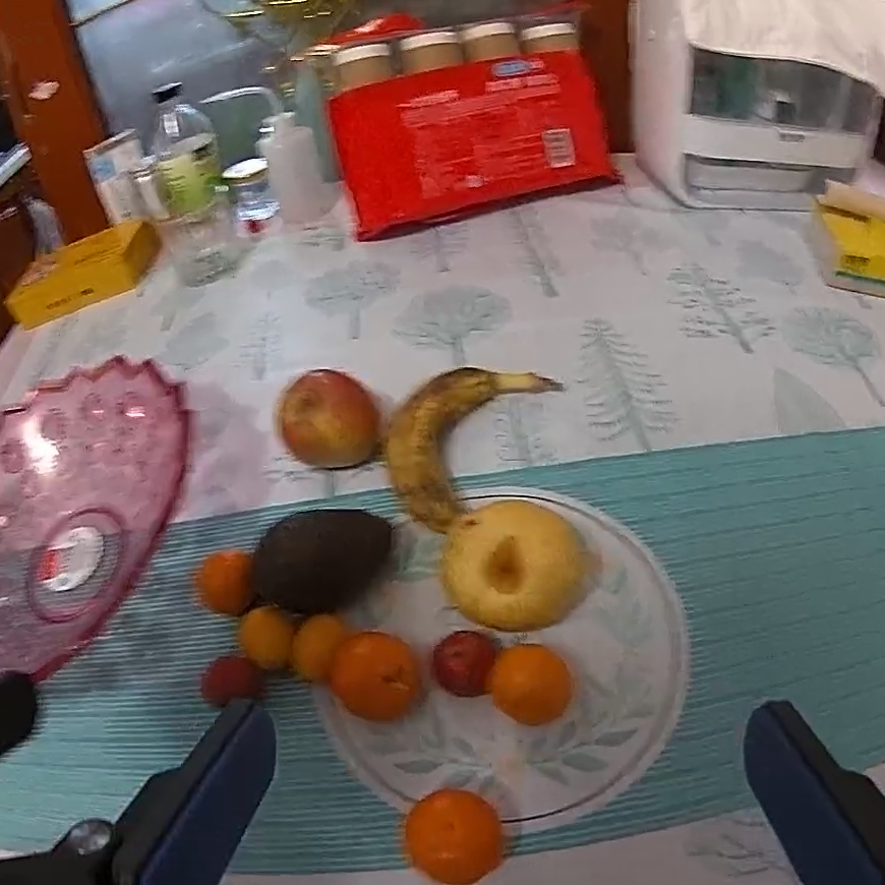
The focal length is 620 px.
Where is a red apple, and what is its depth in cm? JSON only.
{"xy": [330, 425], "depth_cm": 36.3}
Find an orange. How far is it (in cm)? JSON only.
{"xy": [454, 829], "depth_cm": 24.5}
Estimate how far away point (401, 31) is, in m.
0.470
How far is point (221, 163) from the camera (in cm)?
61.5
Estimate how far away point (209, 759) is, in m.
0.091
